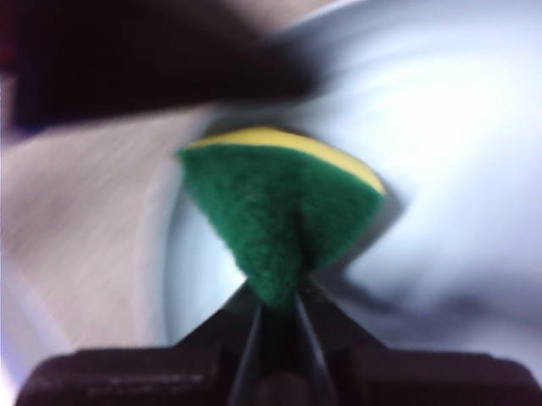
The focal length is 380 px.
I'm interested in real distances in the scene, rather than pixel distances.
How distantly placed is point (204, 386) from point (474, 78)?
158 mm

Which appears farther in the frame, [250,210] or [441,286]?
[441,286]

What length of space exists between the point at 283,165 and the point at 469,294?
0.317ft

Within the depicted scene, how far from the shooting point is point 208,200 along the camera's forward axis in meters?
0.145

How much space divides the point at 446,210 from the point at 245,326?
0.372 ft

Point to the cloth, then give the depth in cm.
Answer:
[279,211], 13.9 cm

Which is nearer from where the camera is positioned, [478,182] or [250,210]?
[250,210]

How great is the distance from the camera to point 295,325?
105 millimetres

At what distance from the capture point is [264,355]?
4.25 inches

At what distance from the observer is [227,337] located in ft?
0.276

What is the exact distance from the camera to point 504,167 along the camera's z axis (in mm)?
155

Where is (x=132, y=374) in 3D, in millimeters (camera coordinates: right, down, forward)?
(-20, 24, 54)

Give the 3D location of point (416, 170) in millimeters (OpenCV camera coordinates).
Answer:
(61, -14, 170)

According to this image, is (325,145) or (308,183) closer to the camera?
(308,183)

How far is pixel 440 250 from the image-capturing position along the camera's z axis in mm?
168

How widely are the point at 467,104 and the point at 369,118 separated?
4.0 cm

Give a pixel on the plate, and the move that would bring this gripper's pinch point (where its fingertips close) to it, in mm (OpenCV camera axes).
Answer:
(456, 128), offset (76, -57, 28)

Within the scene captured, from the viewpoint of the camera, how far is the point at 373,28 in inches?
6.14

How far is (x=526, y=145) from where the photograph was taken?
152 mm
